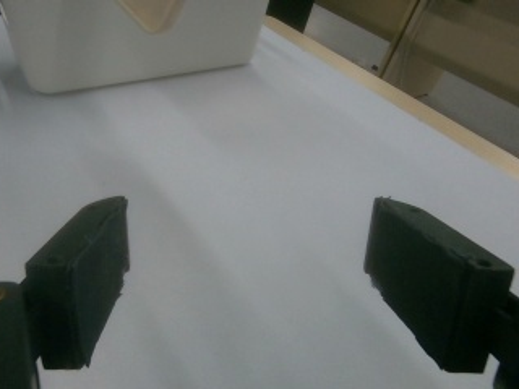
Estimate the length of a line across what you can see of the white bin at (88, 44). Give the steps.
True span ~ 25.6 cm
Edges: (13, 46), (253, 46)
Span in pixels = 253 - 13 = 240 px
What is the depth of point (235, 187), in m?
0.28
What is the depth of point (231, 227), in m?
0.25
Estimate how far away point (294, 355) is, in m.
0.19
